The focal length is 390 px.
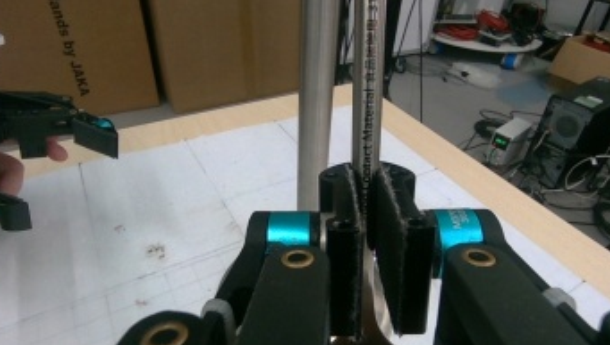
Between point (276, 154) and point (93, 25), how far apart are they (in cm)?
150.8

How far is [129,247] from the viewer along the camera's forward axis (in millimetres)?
363

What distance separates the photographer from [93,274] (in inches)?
13.27

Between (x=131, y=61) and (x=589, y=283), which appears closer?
(x=589, y=283)

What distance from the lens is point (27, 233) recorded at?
0.373 m

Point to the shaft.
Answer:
(365,83)

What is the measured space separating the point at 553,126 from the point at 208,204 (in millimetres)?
1448

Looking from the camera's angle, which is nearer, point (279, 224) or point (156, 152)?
point (279, 224)

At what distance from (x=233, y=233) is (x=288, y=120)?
231mm

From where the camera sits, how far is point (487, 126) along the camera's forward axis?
1.868 m

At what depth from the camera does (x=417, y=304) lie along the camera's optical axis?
0.079m

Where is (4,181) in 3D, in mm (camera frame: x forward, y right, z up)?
(316, -237, -7)

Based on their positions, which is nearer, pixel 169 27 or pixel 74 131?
pixel 74 131

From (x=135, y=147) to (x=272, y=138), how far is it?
0.585 ft

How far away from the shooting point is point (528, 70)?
8.302 feet

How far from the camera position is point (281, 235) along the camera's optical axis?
8.3 cm

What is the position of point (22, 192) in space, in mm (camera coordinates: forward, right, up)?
(420, -297, -21)

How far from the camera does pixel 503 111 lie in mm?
2033

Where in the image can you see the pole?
[317,75]
